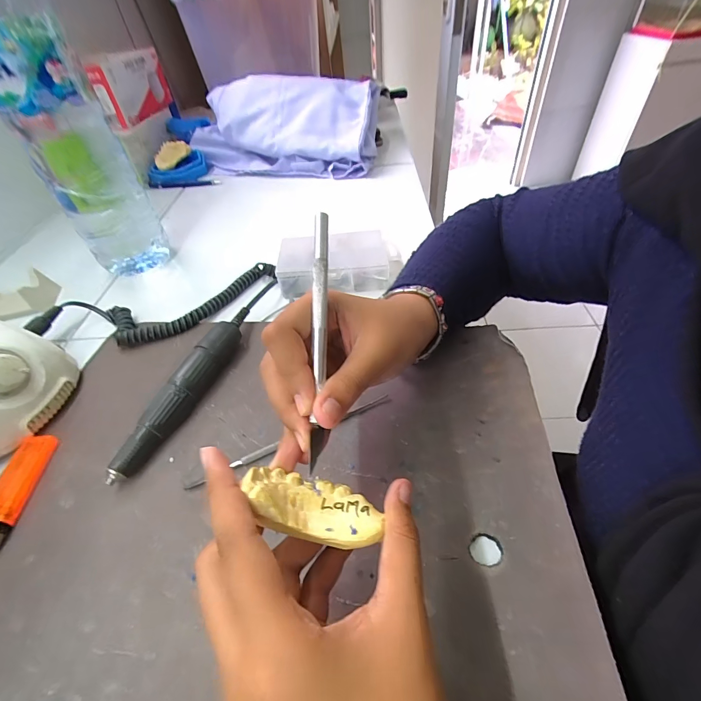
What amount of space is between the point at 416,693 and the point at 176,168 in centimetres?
72.2

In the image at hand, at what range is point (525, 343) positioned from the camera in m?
0.682

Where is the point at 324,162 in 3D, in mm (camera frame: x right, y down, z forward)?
(-43, -312, 593)

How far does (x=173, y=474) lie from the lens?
25.6 centimetres

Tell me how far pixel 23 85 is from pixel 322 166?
1.269 ft

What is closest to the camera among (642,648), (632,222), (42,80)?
(642,648)

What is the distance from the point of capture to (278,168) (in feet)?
2.007

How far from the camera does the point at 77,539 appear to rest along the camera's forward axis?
9.01 inches

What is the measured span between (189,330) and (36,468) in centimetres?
15.9

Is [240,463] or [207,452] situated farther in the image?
[240,463]

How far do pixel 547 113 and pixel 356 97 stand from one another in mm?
1842

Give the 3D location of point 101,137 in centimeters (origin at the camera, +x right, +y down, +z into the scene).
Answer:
(-24.4, -20.9, 35.1)

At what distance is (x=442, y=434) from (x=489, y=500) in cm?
5.3

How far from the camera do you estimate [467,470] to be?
243mm

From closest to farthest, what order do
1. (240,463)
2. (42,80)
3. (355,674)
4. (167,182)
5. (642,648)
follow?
(355,674), (642,648), (240,463), (42,80), (167,182)

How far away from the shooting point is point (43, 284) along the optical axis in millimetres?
404

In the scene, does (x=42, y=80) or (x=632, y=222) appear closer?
(x=632, y=222)

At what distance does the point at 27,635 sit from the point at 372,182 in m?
0.633

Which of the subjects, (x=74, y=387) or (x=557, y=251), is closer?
(x=557, y=251)

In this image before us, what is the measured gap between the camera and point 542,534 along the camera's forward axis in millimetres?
214

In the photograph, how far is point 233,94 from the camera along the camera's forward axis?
25.29 inches

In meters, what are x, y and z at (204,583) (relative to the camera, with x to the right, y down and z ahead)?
(-0.057, 0.091, 0.140)

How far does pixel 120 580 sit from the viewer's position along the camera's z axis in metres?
0.211
